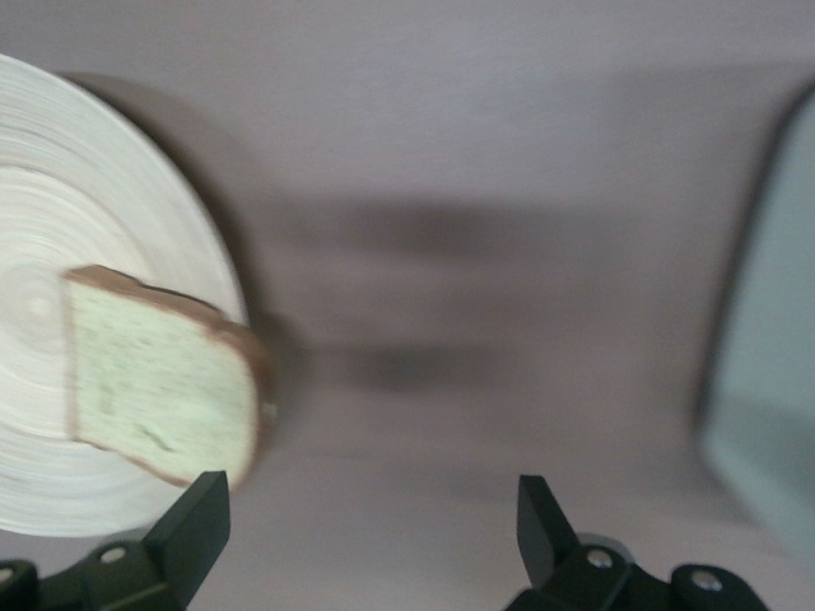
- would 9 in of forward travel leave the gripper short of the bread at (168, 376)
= no
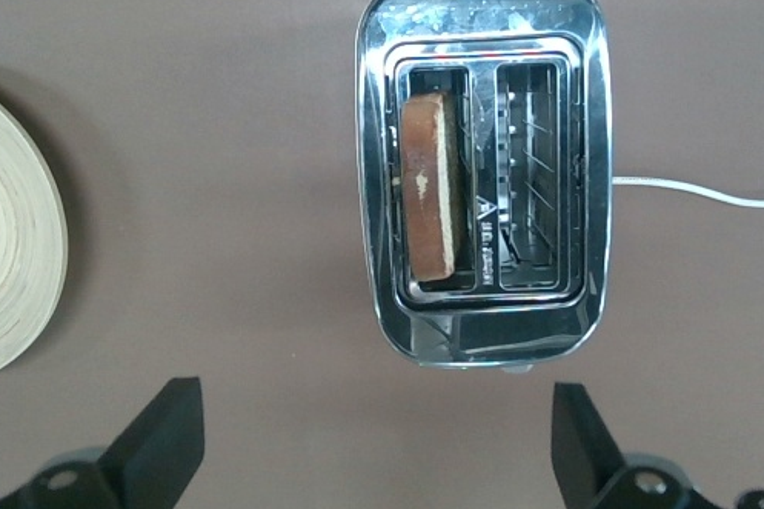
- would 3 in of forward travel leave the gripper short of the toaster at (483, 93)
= yes
